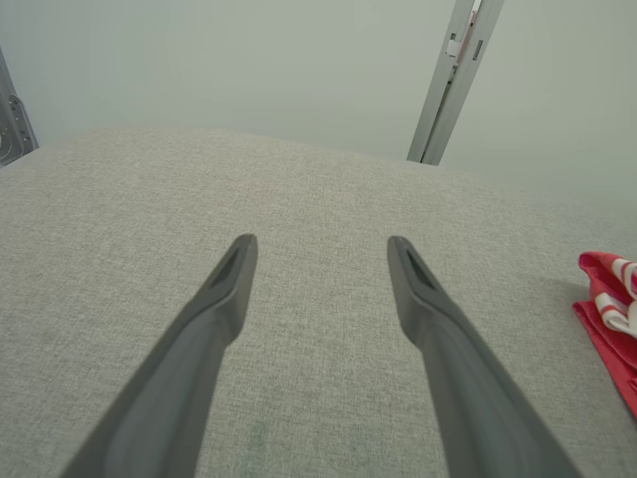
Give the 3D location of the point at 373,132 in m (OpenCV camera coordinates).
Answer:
(0.124, -0.241, 0.719)

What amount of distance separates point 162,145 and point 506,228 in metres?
0.387

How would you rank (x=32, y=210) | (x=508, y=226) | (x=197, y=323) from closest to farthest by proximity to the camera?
1. (x=197, y=323)
2. (x=32, y=210)
3. (x=508, y=226)

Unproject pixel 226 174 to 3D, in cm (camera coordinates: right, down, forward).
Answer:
(-9.5, -6.7, 32.9)

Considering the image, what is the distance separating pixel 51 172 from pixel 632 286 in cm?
49.4

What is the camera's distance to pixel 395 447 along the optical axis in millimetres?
164

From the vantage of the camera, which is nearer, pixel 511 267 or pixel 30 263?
pixel 30 263

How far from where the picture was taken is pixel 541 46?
580 mm

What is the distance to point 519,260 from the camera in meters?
0.281

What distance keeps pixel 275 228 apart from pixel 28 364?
0.585 ft

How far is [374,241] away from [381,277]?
0.041m

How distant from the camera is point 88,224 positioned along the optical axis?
9.90 inches

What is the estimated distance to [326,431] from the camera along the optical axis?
16.6 centimetres

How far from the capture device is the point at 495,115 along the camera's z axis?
0.666m

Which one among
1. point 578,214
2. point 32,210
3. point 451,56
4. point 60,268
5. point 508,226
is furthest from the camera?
point 451,56

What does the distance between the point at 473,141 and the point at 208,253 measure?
66.9cm

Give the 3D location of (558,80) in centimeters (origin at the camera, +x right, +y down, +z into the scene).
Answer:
(46.8, -30.9, 61.1)

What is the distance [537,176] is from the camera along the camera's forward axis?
2.418ft

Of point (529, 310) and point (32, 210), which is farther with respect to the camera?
point (32, 210)

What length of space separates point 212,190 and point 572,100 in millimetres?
731

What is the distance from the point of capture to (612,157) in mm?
689

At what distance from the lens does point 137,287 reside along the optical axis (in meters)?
0.212

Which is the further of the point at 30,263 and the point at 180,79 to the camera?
the point at 180,79
